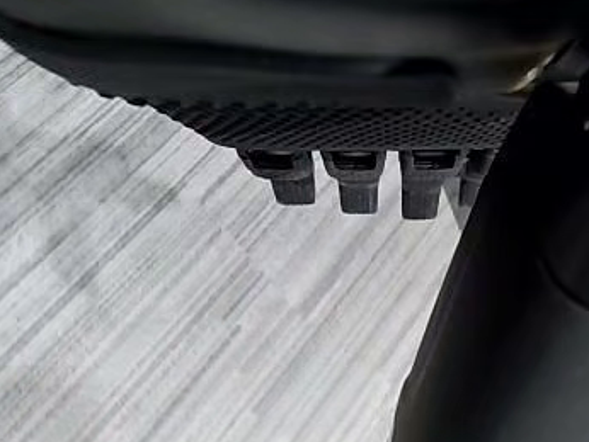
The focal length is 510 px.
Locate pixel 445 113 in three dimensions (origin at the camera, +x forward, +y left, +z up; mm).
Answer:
(86, -26, 18)

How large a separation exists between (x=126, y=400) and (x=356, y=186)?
0.602 meters

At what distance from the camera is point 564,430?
0.058 metres

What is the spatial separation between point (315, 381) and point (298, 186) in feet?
2.373

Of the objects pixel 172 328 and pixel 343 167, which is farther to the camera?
pixel 172 328

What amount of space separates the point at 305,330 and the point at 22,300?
0.370m

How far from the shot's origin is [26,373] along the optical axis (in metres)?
0.617

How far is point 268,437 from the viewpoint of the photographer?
0.817 m

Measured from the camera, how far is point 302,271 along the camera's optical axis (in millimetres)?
783

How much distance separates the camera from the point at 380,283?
875 millimetres

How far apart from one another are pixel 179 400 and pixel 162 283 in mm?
170

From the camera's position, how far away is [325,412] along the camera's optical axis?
876 millimetres

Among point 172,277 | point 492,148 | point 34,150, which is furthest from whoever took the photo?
point 172,277

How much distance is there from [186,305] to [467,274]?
2.165ft

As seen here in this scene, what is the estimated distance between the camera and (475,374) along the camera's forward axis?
0.211 feet

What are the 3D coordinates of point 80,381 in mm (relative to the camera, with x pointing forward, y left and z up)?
(649, 239, -186)

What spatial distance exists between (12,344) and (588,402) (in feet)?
2.117

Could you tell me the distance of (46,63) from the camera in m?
0.071

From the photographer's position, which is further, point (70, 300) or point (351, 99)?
point (70, 300)

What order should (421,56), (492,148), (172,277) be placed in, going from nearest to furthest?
(421,56), (492,148), (172,277)

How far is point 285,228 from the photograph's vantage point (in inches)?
29.50

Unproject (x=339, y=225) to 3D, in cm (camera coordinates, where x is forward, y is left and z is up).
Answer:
(80.1, -7.1, -0.6)
